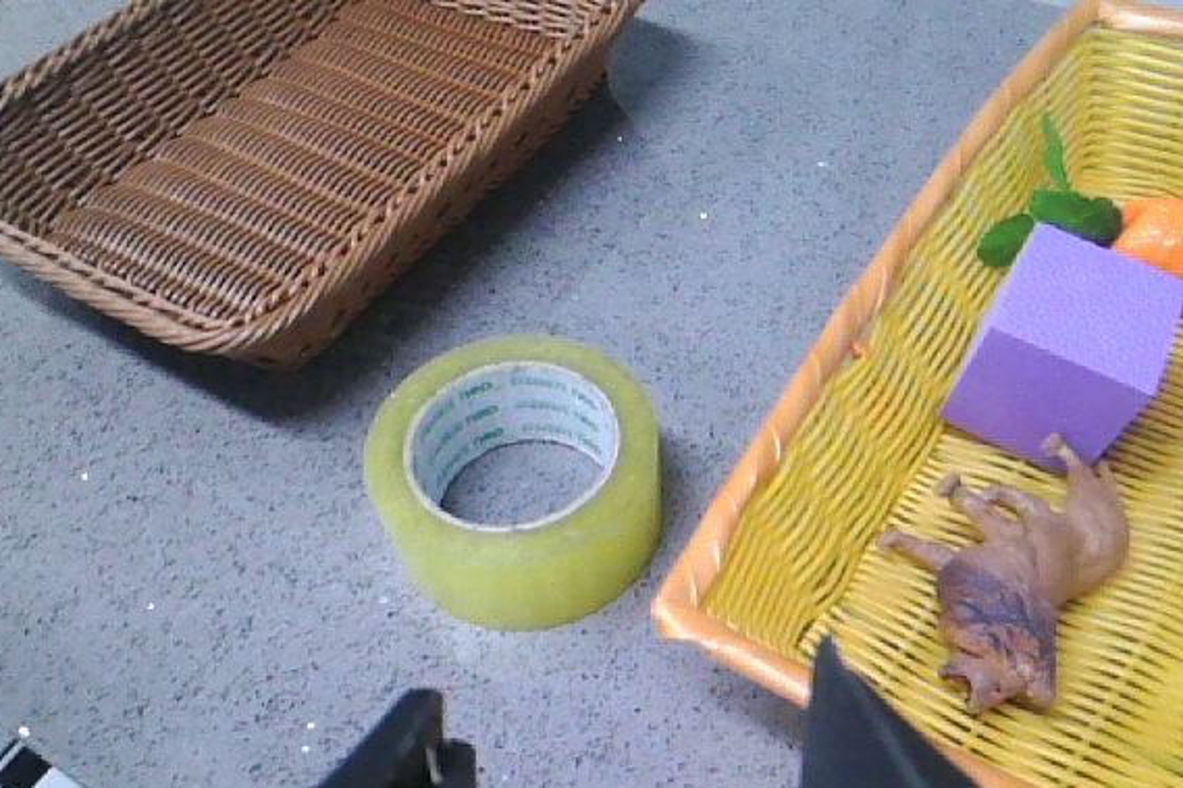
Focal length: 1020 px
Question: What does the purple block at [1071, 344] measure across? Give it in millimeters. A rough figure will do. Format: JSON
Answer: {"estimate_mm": 62}

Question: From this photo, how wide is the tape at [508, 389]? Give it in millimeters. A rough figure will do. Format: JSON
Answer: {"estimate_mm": 108}

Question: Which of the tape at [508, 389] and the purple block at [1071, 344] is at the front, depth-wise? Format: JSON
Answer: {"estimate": "purple block"}

